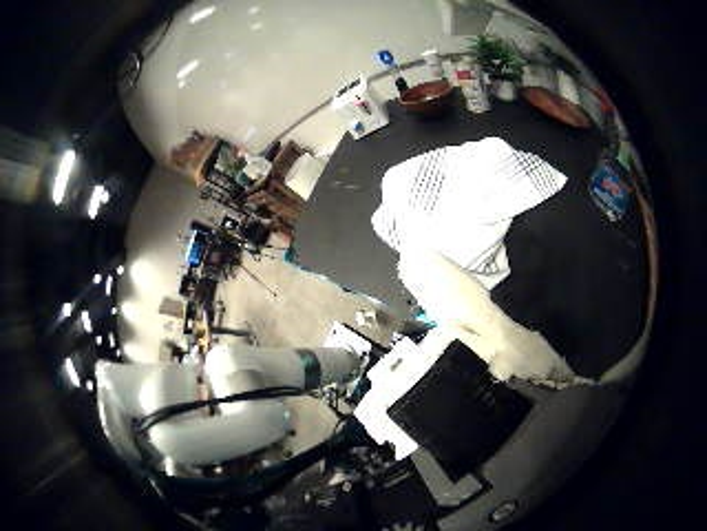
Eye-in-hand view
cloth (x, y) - x=465, y=195
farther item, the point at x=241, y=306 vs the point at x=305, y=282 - The point at x=241, y=306
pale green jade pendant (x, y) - Pale green jade pendant not visible
